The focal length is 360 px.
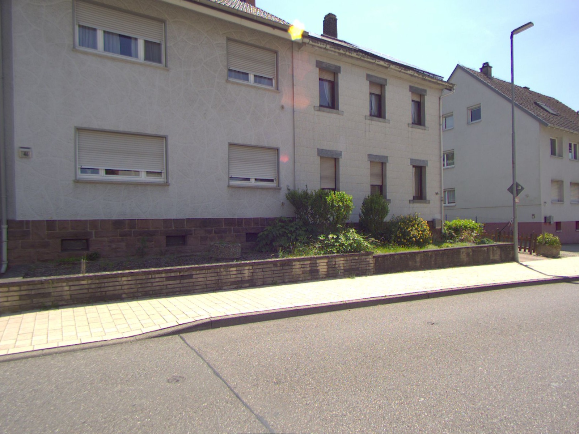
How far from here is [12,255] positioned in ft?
25.3

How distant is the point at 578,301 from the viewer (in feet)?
22.1

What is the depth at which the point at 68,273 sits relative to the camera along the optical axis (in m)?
6.25

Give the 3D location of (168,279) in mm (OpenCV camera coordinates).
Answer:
(-2240, 1095, 6454)

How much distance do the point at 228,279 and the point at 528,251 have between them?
46.5 ft

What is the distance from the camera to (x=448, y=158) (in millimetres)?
27180

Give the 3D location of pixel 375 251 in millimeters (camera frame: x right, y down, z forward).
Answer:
(2327, 902, 9763)

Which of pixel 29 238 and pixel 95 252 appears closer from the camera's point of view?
pixel 29 238

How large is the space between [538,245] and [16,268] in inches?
714

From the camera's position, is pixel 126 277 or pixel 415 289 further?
pixel 415 289

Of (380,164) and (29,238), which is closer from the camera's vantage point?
(29,238)

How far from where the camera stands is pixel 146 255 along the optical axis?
9255 mm

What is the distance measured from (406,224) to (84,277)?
960cm

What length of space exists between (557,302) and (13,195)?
1124 cm

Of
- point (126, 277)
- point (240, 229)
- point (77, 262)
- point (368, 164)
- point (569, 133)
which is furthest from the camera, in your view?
point (569, 133)

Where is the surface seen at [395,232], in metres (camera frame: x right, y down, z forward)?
(3.46, 0.49, 11.82)

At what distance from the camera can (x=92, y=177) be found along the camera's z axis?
8758 mm

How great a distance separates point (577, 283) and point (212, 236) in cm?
915

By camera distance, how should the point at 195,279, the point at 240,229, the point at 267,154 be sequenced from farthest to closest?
the point at 267,154
the point at 240,229
the point at 195,279

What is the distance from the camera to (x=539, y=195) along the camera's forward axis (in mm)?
22146

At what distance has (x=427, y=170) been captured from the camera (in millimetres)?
16081

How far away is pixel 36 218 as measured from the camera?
7.95 metres

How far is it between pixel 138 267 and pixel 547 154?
25.2 m
